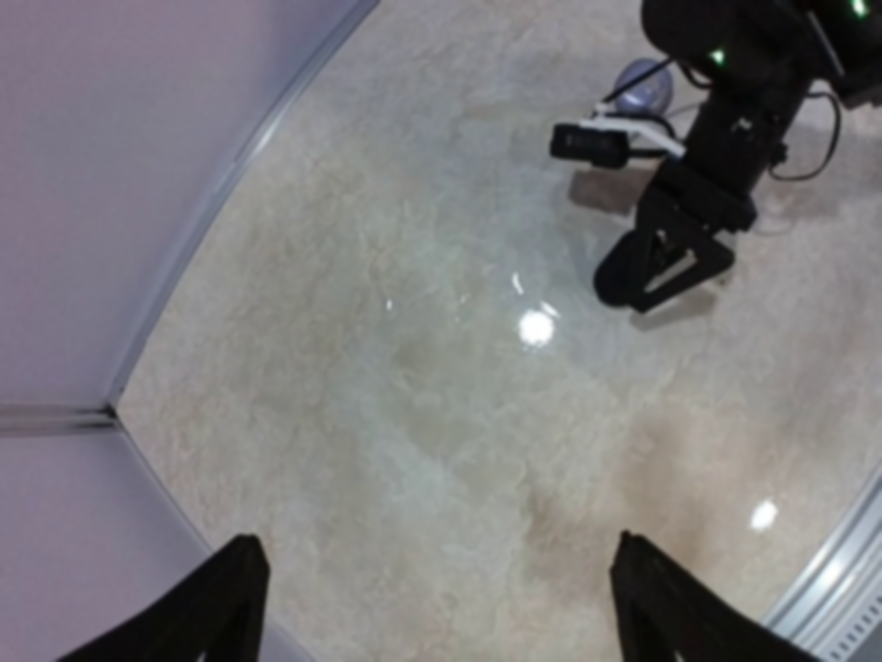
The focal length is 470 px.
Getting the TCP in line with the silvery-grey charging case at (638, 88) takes 17.3 cm right and 12.7 cm up.
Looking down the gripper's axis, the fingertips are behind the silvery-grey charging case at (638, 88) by 33.9 cm.
